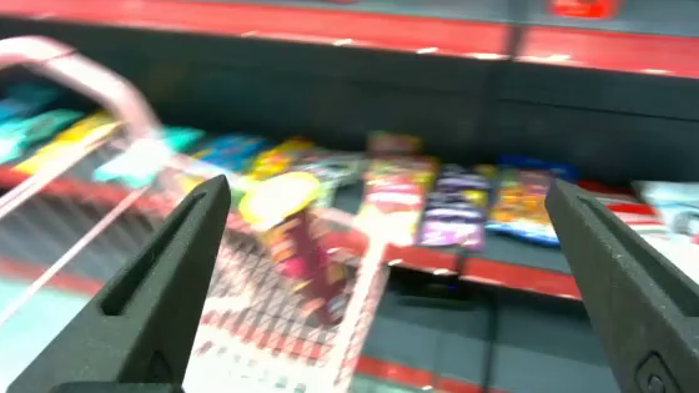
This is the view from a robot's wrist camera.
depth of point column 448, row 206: 78.8 cm
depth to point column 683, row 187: 75.4 cm
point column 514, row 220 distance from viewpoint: 73.1 cm
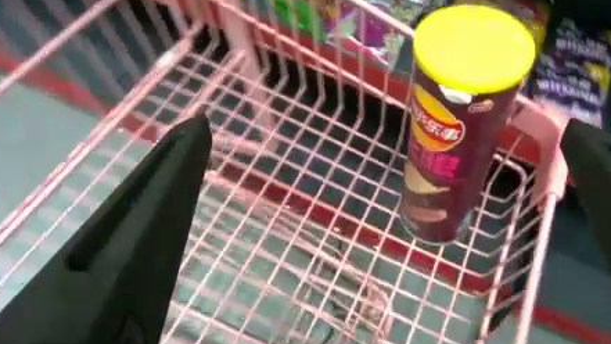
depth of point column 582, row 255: 90.6 cm
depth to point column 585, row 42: 64.8 cm
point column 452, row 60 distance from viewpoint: 24.4 cm
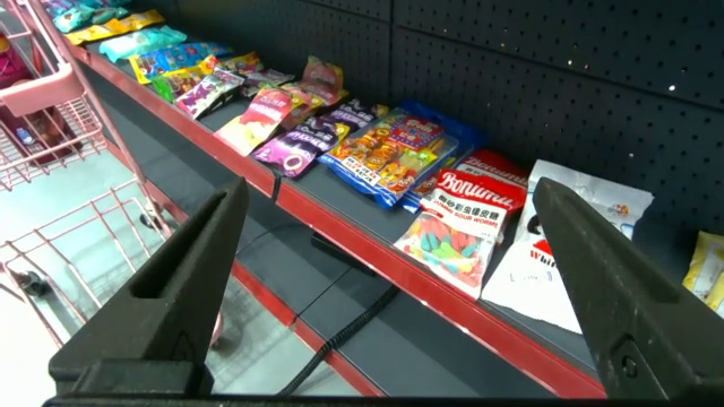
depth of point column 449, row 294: 44.8 cm
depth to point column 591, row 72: 48.4 cm
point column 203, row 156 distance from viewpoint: 128.6 cm
